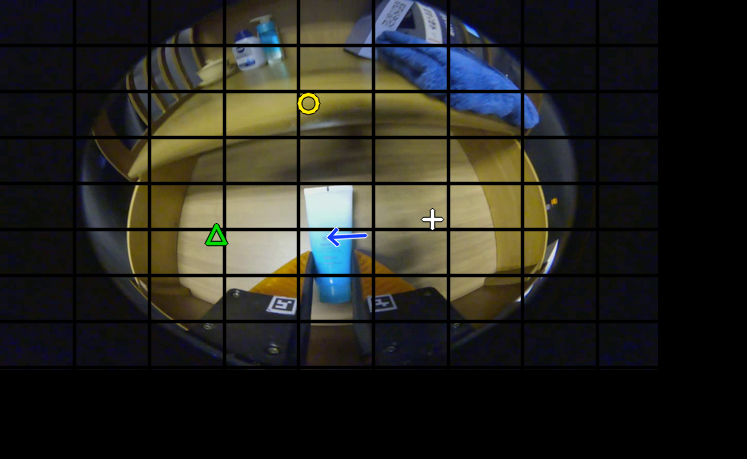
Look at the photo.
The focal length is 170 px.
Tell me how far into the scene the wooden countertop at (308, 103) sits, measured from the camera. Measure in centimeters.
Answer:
Looks like 10.5 cm.
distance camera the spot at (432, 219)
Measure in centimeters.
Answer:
Its depth is about 16.4 cm.
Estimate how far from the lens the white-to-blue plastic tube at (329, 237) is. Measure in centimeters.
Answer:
Estimated at 12.7 cm.
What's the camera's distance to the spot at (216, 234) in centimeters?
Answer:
Maybe 17.2 cm.
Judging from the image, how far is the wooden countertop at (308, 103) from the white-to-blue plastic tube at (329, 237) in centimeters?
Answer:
Looks like 11.7 cm.
